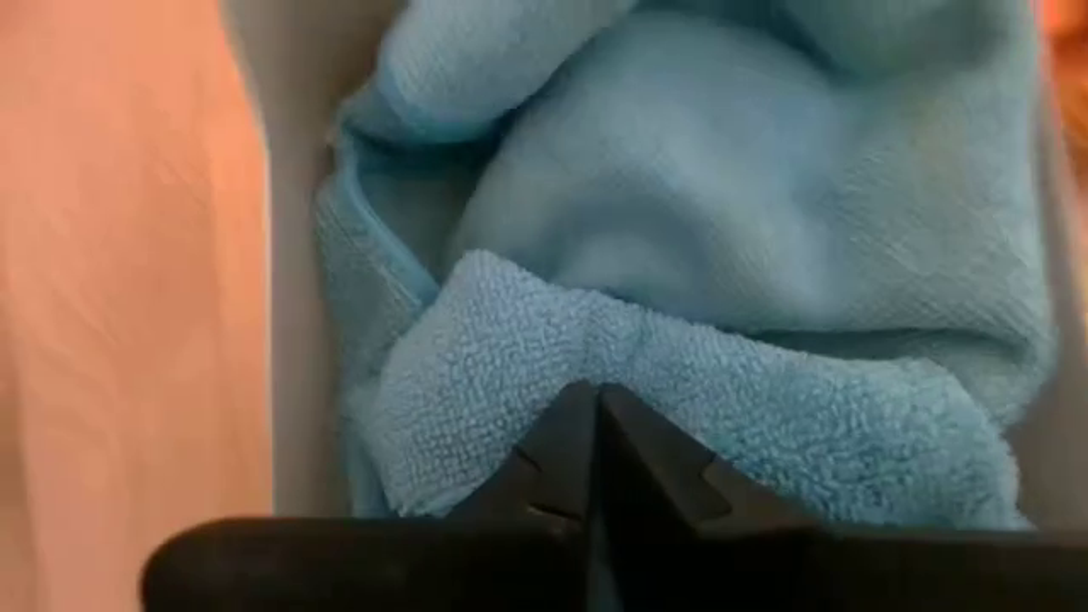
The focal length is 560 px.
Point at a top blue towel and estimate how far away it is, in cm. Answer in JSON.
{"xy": [561, 347], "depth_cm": 10.5}
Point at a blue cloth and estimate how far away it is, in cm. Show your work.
Location: (714, 255)
Endpoints: (322, 265), (1044, 265)
Apparent span = 1044 - 322 = 722 px
Actual span ≈ 15.1 cm
Depth = focal length · actual span / apparent span = 560 · 15.1 / 722 = 11.7 cm
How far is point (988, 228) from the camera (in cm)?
10.5
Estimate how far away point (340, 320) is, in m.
0.134
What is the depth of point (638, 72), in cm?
11.9
